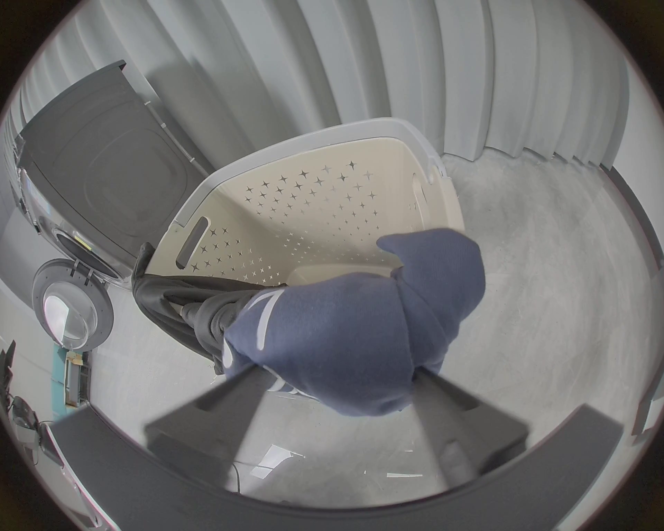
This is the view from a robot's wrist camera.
Depth-wise, of the spot at <490, 344> and the spot at <368, 131>, the nearer is the spot at <368, 131>.
Measured point to point, the spot at <180, 311> and the spot at <282, 237> are 0.300 metres apart.
Depth comparison of the spot at <282, 237> and the spot at <404, 139>: the farther is the spot at <282, 237>.
The z-distance from the camera to the spot at <180, 311> is 0.170 metres.
The direct distance between the spot at <404, 139> and the spot at <386, 231> works out to 0.194 metres.
From the viewpoint of this photo, the spot at <217, 143> is 0.549 metres away.
